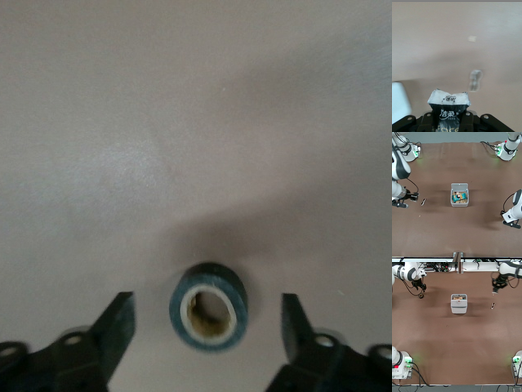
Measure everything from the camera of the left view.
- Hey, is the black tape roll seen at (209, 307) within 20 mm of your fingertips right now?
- no
